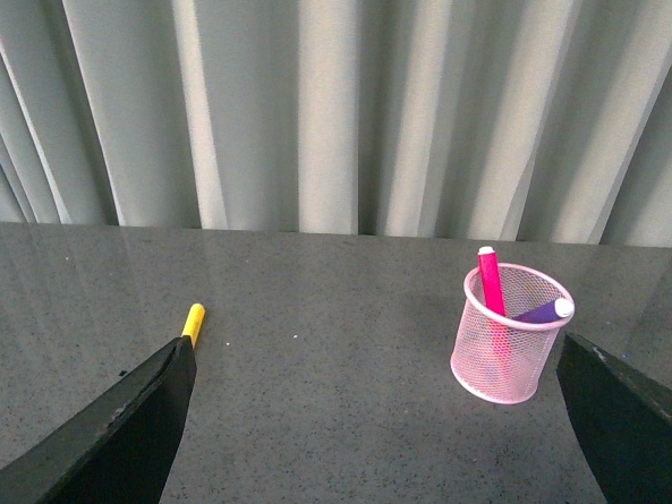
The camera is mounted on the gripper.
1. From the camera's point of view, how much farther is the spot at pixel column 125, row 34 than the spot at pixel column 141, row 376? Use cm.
45.9
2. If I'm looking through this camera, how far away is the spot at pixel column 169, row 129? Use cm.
63.3
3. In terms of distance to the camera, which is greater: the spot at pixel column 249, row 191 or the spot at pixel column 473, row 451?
spot at pixel column 249, row 191
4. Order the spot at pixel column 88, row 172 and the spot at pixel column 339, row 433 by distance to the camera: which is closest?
spot at pixel column 339, row 433
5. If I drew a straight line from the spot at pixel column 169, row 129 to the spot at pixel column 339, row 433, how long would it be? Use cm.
47.8
